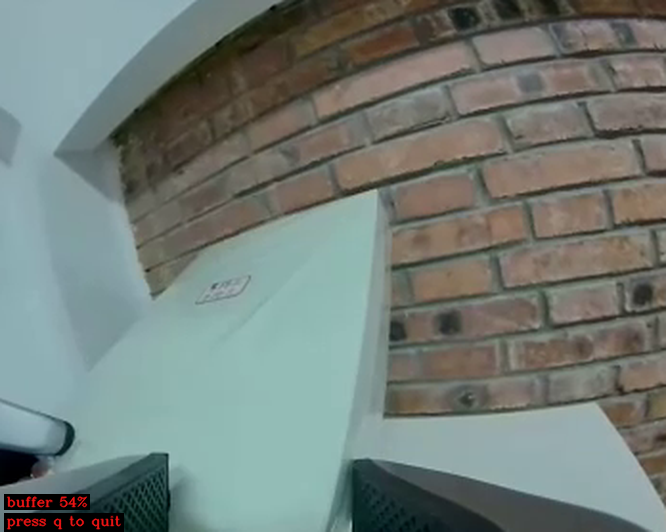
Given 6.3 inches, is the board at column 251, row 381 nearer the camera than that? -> Yes
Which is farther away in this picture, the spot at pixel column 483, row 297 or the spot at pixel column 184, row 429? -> The spot at pixel column 483, row 297
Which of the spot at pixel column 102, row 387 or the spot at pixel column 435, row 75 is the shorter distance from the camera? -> The spot at pixel column 102, row 387
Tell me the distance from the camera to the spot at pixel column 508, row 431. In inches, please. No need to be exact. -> ~13 inches
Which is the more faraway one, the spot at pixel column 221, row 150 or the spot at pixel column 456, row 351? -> The spot at pixel column 221, row 150
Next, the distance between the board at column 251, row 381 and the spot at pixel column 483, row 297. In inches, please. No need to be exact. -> ~14 inches
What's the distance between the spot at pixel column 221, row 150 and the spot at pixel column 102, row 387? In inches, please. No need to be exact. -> ~18 inches
